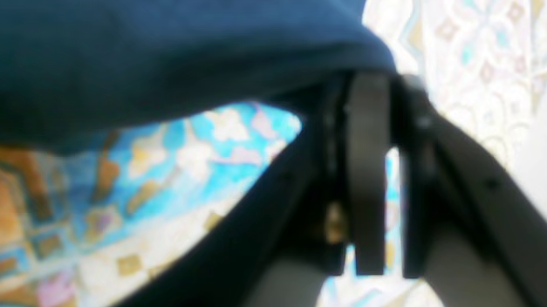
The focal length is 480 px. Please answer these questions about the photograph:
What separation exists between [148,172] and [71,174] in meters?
0.025

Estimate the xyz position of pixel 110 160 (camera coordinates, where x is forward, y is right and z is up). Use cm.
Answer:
(19.0, -5.6, -0.2)

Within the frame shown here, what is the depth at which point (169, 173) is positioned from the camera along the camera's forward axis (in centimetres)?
20.0

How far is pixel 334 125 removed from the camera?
0.319 feet

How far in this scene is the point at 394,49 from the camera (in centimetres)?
23.5

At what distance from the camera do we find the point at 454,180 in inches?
3.11

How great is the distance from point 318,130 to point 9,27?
0.101m

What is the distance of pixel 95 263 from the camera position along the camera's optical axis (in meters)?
0.194

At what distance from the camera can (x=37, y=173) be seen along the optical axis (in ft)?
0.591

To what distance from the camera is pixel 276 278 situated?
0.073 meters

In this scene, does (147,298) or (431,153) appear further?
(431,153)

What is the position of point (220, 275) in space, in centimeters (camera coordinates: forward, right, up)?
(6.7, -0.6, -1.6)

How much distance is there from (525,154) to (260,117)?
0.198 meters

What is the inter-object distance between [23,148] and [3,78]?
0.029 meters

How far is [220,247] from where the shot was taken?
7.2cm

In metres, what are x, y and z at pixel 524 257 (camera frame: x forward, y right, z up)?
(0.060, 0.034, -0.014)

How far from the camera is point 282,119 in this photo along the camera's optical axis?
0.218 meters

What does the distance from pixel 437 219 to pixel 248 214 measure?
0.111 ft

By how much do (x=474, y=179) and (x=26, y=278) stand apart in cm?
16.3
